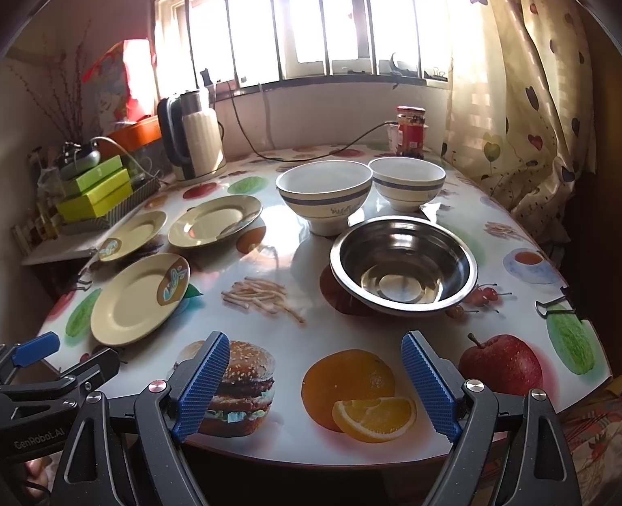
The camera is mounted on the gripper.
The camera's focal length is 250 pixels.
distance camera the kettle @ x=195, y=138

Approximately 50.2 cm.

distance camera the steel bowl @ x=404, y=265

Approximately 23.5 cm.

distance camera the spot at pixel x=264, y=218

Approximately 35.9 cm.

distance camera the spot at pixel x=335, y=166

Approximately 31.9 cm.

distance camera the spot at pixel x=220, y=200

Approximately 39.6 cm.

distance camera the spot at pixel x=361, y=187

Approximately 24.4 cm.

